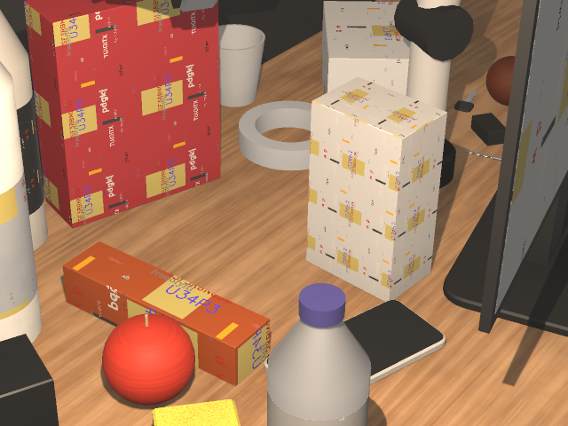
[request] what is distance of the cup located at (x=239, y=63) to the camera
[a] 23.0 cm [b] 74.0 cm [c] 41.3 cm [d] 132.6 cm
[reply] d
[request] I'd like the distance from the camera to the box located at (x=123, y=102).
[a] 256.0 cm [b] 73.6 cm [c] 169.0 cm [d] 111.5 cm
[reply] d
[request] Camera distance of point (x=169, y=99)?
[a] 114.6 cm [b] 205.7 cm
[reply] a
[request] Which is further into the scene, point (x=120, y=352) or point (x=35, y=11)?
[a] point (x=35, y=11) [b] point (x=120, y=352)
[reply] a
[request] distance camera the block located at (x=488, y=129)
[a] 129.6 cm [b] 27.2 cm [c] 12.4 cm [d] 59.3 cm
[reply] a
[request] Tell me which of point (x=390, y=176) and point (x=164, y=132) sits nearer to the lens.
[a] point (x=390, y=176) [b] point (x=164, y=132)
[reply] a
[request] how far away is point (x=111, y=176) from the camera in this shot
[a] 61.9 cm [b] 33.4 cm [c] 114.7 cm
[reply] c
